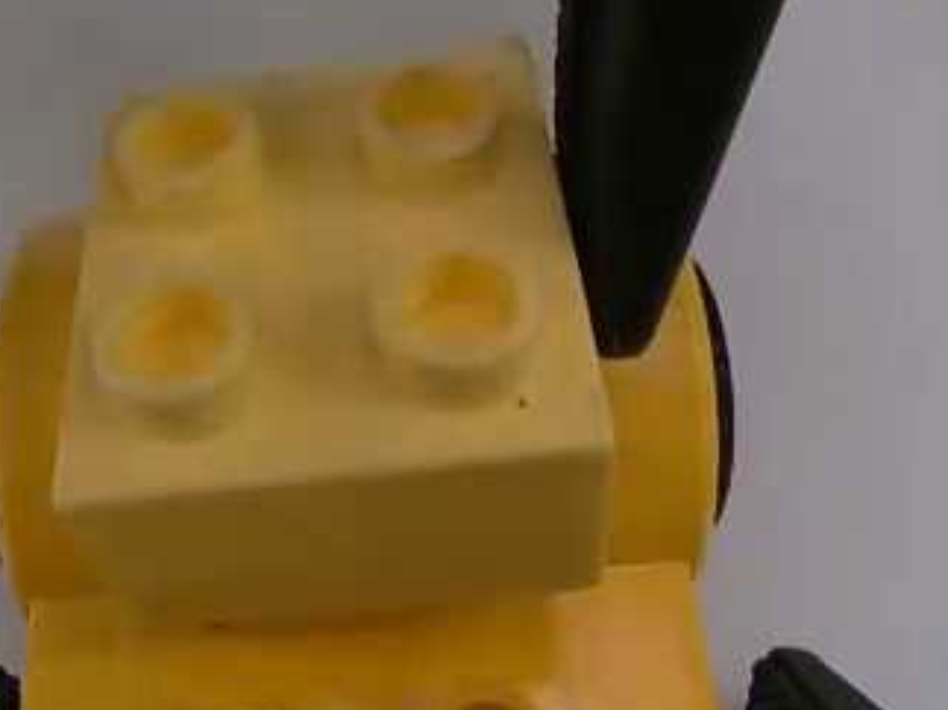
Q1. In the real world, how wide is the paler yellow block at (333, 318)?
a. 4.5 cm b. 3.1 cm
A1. b

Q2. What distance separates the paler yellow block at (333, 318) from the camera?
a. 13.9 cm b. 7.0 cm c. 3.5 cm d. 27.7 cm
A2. b

